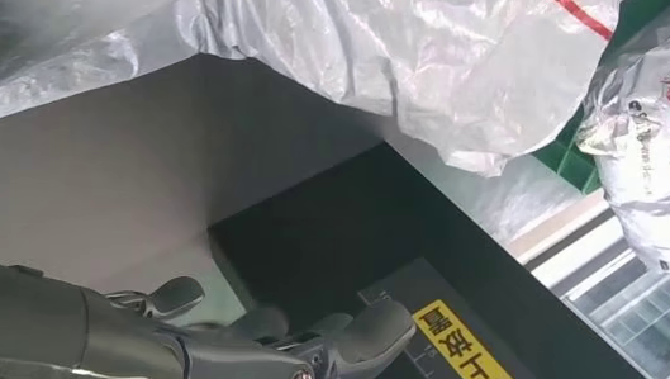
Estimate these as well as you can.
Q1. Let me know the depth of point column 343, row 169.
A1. 30.5 cm

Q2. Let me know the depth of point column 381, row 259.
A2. 27.0 cm

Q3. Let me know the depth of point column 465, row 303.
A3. 25.5 cm

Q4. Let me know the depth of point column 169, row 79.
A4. 21.6 cm

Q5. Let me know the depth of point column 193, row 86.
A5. 22.6 cm

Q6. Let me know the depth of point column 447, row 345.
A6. 24.3 cm

